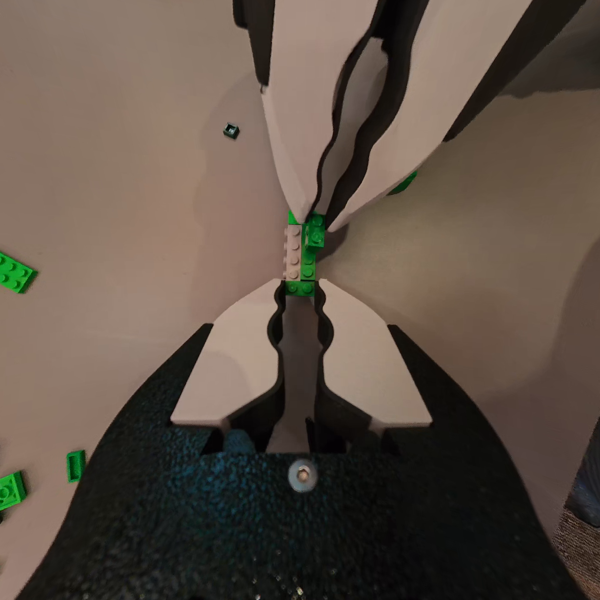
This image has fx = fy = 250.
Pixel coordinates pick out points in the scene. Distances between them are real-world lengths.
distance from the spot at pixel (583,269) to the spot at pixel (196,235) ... 26 cm
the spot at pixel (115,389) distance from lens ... 15 cm
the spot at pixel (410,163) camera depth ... 9 cm
